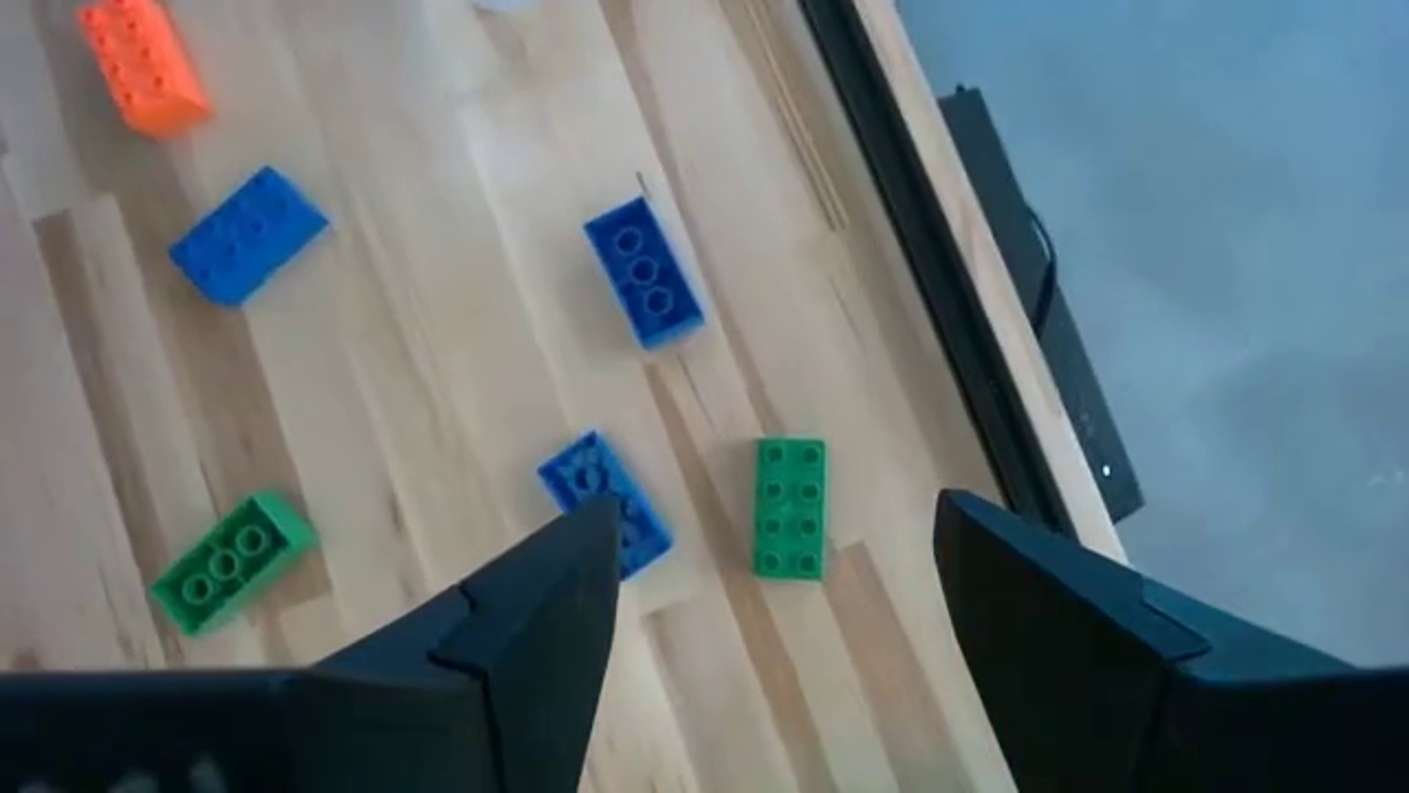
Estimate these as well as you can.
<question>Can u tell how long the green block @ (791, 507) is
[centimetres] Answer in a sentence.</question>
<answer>In real life, the green block @ (791, 507) is about 6.3 cm long.</answer>
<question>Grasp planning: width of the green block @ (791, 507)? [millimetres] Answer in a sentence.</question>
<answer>To grasp the green block @ (791, 507), the gripper must open about 33 mm.</answer>
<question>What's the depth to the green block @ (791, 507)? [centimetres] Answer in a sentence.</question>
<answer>Seen from the camera, the green block @ (791, 507) lies at a depth of 32.4 cm.</answer>
